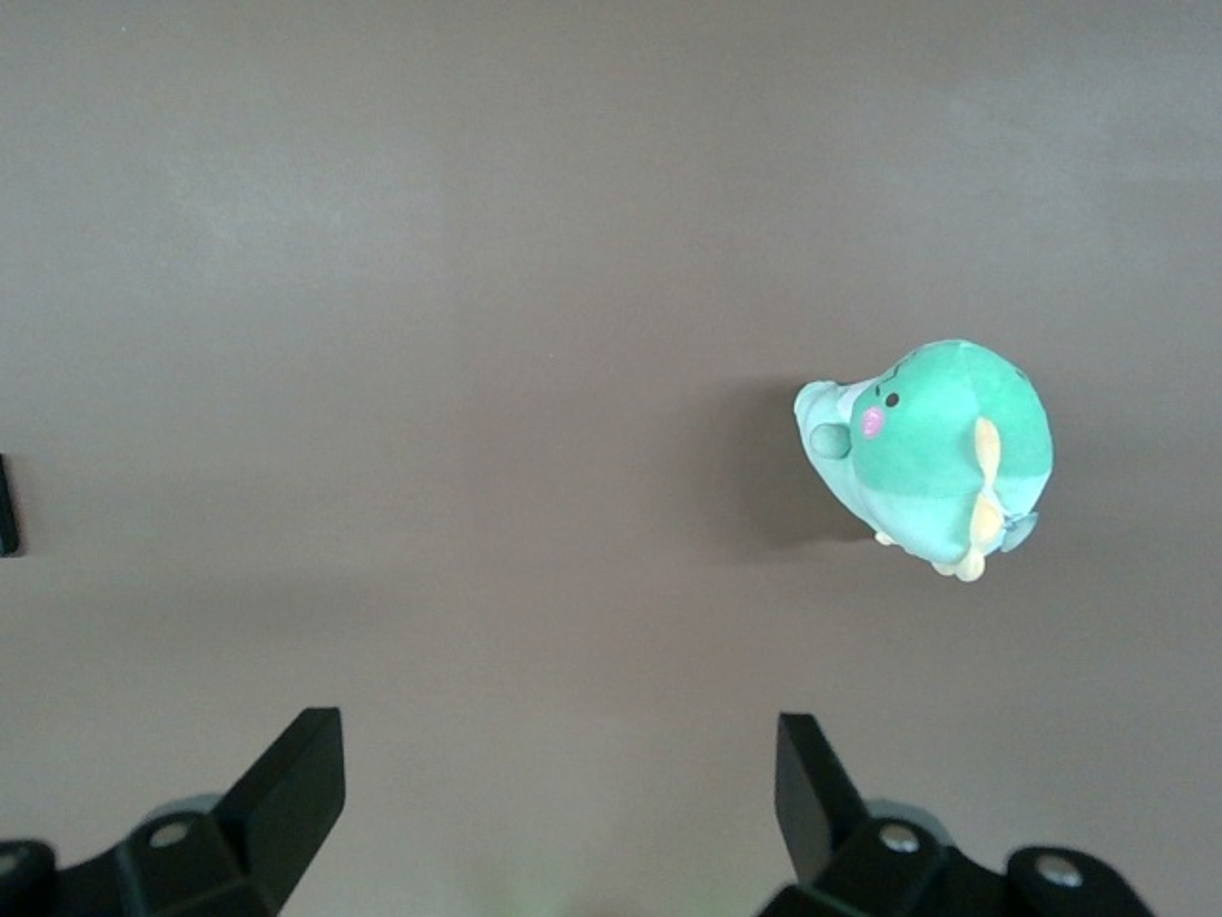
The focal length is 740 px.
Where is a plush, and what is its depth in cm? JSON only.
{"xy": [936, 447], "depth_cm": 38.3}
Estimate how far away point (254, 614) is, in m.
0.602
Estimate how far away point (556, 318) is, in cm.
54.7
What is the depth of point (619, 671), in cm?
60.4
